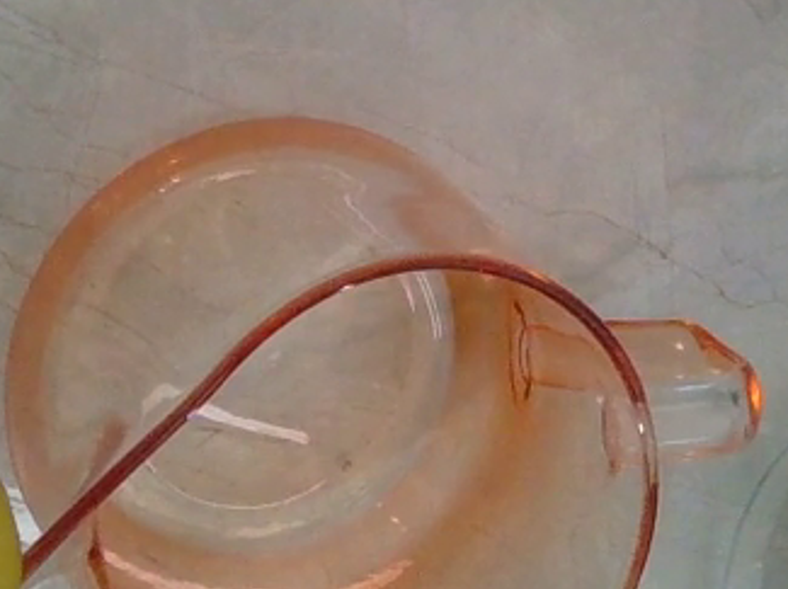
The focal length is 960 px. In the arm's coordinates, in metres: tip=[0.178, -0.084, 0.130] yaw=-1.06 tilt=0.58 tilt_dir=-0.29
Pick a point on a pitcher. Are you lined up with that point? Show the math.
Pitcher: pixel (335, 454)
Where the gripper would land: (189, 305)
Gap right in the image: about 0.031 m
Gap up in the image: about -0.037 m
Image right, in the arm's axes = (cos(yaw), sin(yaw)) = (cos(-1.06), sin(-1.06)) = (0.489, -0.872)
Image up, in the arm's axes = (-sin(yaw), cos(yaw)) = (0.872, 0.489)
Move = gap right * image right + gap up * image up = 0.031 * (0.489, -0.872) + (-0.037) * (0.872, 0.489) = (-0.017, -0.045) m
Target = tip + move = (0.178, -0.084) + (-0.017, -0.045) = (0.161, -0.129) m
Distance to move = sqrt((-0.017)^2 + (-0.045)^2) = 0.048 m
Lined up (within 0.02 m)? 0.048 >= 0.02, so no
